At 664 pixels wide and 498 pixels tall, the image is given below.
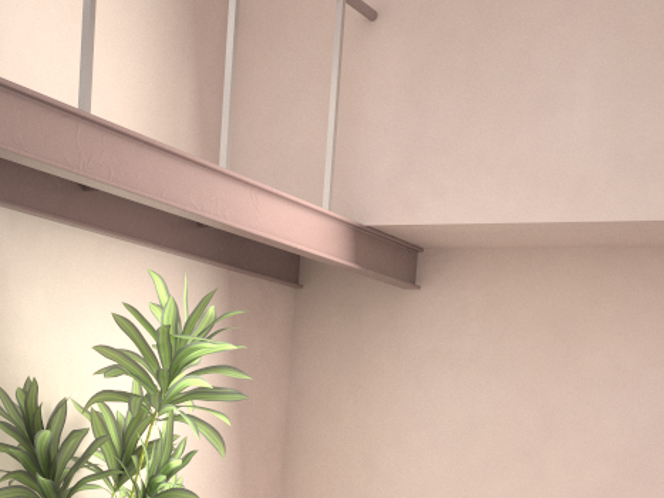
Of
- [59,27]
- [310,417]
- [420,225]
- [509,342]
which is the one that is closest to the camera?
[59,27]

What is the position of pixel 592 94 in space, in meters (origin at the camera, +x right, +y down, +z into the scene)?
(1.11, -0.63, 5.87)

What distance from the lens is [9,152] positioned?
13.4ft

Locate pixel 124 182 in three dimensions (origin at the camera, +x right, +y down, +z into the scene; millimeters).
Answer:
(-718, -216, 4635)

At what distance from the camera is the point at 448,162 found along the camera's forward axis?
6.12 meters

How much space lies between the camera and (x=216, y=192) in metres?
5.16

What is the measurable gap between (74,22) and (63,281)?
1.08 metres

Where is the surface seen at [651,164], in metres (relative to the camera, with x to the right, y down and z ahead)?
(1.34, -0.33, 5.69)

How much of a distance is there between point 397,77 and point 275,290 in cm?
132

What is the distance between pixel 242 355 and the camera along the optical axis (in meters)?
6.67

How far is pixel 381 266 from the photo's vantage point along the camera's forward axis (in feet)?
21.3

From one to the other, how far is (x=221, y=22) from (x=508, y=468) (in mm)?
2598

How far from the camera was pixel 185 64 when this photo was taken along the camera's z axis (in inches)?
254

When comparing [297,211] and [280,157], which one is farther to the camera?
[280,157]

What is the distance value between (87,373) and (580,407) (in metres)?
2.41

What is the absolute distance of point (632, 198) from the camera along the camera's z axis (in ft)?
18.7

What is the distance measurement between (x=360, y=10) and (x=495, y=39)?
636 millimetres

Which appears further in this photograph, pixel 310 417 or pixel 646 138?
pixel 310 417

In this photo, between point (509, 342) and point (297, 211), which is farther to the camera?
point (509, 342)

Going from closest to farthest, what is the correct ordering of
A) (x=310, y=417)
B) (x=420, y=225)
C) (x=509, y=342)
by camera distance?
(x=420, y=225) → (x=509, y=342) → (x=310, y=417)

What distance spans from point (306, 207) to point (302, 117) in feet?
2.81

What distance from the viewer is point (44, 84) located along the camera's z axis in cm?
553

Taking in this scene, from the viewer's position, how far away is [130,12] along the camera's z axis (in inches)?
239
